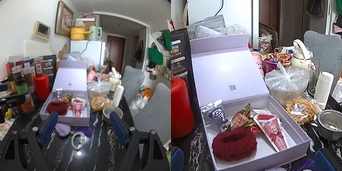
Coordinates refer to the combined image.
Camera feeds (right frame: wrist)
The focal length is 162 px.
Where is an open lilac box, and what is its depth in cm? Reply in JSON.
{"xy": [297, 134], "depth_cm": 39.4}
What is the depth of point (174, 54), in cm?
43.4
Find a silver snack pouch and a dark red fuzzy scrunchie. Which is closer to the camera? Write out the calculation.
Silver snack pouch: at (216, 114), depth ≈ 42.1 cm
Dark red fuzzy scrunchie: at (234, 144), depth ≈ 34.5 cm
Comparison: 34.5 < 42.1
Closer: dark red fuzzy scrunchie
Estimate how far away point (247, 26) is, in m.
1.068
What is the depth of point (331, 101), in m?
0.578
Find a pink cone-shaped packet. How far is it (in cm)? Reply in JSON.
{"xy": [273, 131], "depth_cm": 40.6}
